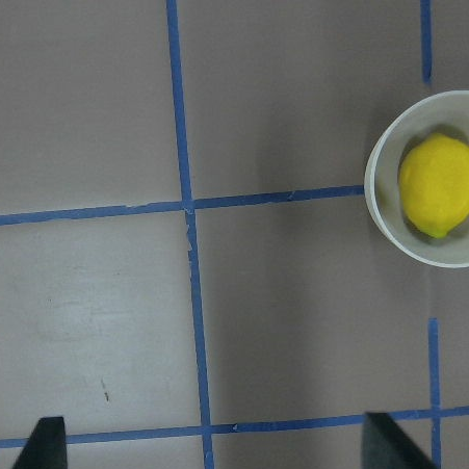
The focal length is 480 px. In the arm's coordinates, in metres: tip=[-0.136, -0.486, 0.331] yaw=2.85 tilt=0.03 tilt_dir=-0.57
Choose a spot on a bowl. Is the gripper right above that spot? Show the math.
Bowl: pixel (467, 114)
Going straight down, the gripper lands at: (194, 275)
Error right in the picture ≈ 0.247 m
Error up in the picture ≈ 0.149 m
Picture right, in the arm's axes = (cos(yaw), sin(yaw)) = (cos(2.85), sin(2.85)) = (-0.958, 0.287)
Picture up, in the arm's axes = (-sin(yaw), cos(yaw)) = (-0.287, -0.958)
Move = error right × picture right + error up × picture up = 0.247 × (-0.958, 0.287) + 0.149 × (-0.287, -0.958) = (-0.279, -0.072) m
Goal = tip + move = (-0.136, -0.486) + (-0.279, -0.072) = (-0.415, -0.558) m
Length of the move = √((-0.279)² + (-0.072)²) = 0.288 m
Lined up (within 0.02 m)? 0.288 ≥ 0.02, so no
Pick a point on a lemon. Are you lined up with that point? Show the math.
Lemon: pixel (439, 172)
Going straight down, the gripper lands at: (194, 275)
Error right in the picture ≈ 0.216 m
Error up in the picture ≈ 0.097 m
Picture right, in the arm's axes = (cos(yaw), sin(yaw)) = (cos(2.85), sin(2.85)) = (-0.958, 0.287)
Picture up, in the arm's axes = (-sin(yaw), cos(yaw)) = (-0.287, -0.958)
Move = error right × picture right + error up × picture up = 0.216 × (-0.958, 0.287) + 0.097 × (-0.287, -0.958) = (-0.235, -0.031) m
Goal = tip + move = (-0.136, -0.486) + (-0.235, -0.031) = (-0.371, -0.517) m
Length of the move = √((-0.235)² + (-0.031)²) = 0.237 m
Lined up (within 0.02 m)? 0.237 ≥ 0.02, so no
